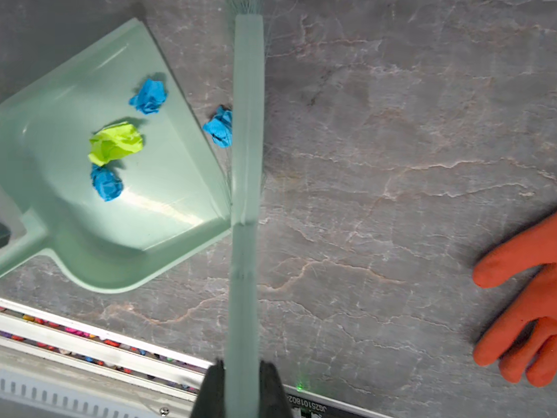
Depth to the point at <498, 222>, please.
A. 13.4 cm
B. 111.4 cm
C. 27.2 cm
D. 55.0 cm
C. 27.2 cm
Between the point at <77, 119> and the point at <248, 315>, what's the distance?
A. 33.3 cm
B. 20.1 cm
B. 20.1 cm
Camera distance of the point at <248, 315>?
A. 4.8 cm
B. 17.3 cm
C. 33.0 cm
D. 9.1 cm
D. 9.1 cm
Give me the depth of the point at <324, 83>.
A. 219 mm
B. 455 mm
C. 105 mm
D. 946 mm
A. 219 mm
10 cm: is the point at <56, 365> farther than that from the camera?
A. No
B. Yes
B. Yes
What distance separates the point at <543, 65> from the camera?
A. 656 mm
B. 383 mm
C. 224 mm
C. 224 mm
